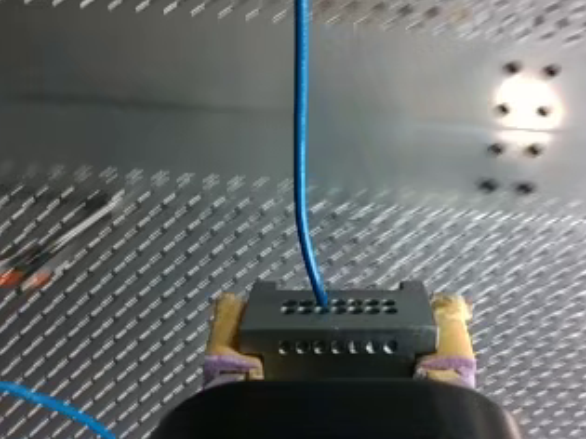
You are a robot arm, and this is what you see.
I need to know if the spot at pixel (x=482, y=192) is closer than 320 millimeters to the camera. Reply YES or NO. NO.
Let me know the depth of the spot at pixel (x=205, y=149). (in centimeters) 45.2 centimeters.
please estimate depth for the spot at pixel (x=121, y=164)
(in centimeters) 45.8 centimeters.
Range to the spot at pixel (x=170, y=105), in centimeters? 44.4 centimeters.
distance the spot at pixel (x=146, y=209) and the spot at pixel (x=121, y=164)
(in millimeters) 40 millimeters.
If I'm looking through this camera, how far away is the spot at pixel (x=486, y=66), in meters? 0.426 meters.
